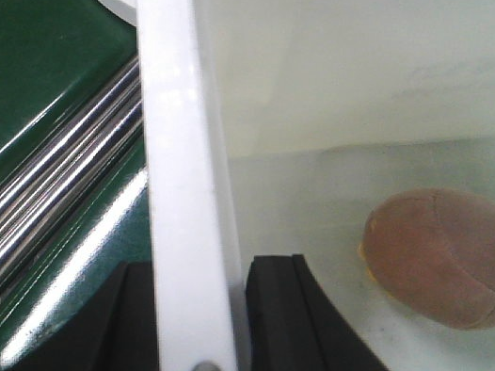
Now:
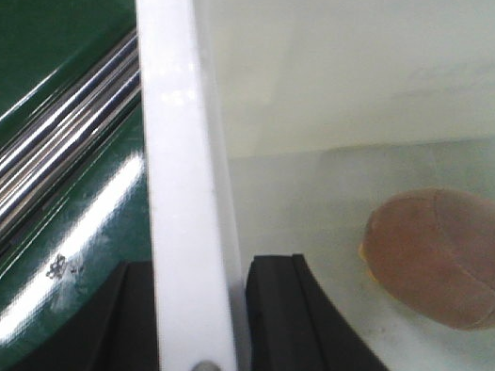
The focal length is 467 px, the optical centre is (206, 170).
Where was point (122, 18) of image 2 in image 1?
[115, 53]
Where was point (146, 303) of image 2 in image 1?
on the gripper
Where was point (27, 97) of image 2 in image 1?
[14, 141]
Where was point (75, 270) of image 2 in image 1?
hidden
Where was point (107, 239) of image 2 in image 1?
hidden
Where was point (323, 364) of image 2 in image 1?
on the gripper
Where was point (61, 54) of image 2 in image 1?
[49, 93]
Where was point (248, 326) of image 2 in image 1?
on the gripper
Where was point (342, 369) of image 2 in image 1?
on the gripper
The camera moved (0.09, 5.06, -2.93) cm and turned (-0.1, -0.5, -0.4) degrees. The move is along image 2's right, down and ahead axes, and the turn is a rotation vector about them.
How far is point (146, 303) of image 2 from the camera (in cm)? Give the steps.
In image 1: it moves with the camera, so can't triangulate
Depth: about 9.2 cm
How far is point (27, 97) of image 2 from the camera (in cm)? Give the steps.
In image 1: (14, 141)
Lens distortion: small
Without the rotation = (14, 141) rotated by (0.1, 0.5, 0.4) degrees = (19, 139)
Disparity in y = 139 - 97 = 42 px
Pixels from centre = 139 - 170 = -31 px
Depth = (focal length * move down - pixels from centre * move ahead) / disparity = (467 * 5.06 - (-31) * (-2.93)) / 42 = (2363.02 - 90.83) / 42 = 2272.19 / 42 = 54.1 cm
